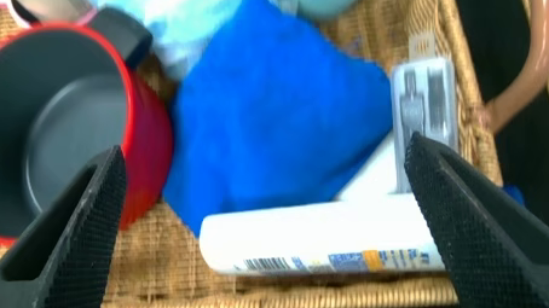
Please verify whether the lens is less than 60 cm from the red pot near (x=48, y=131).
Yes
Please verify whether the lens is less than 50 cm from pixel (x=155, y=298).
Yes
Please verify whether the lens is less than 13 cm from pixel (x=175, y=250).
No
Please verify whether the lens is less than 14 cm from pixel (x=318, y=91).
No
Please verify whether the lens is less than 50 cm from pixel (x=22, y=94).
Yes
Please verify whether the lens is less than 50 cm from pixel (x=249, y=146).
Yes
